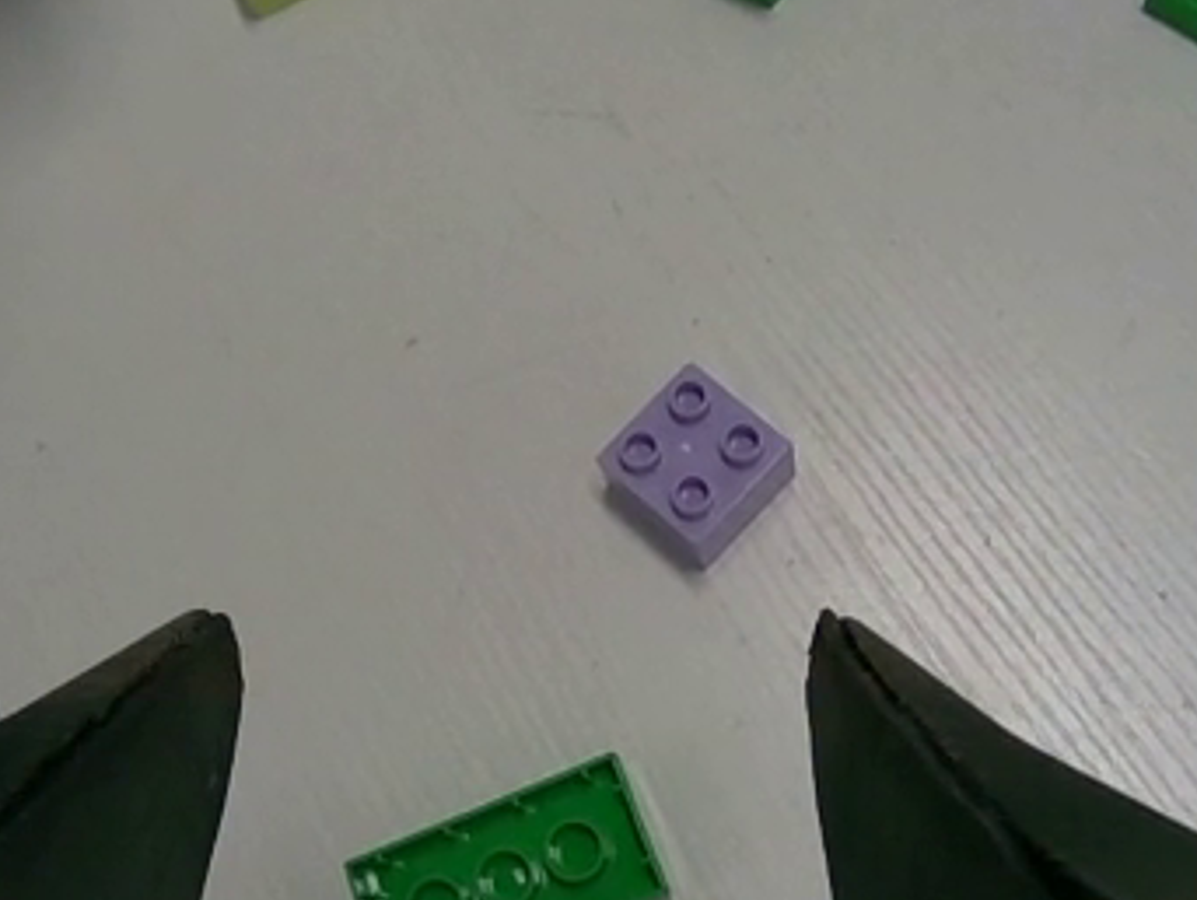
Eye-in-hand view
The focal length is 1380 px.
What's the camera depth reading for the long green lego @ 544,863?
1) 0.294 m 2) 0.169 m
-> 1
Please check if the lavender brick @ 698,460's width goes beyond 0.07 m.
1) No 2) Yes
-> 1
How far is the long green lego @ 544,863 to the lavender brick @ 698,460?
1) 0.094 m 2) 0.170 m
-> 1
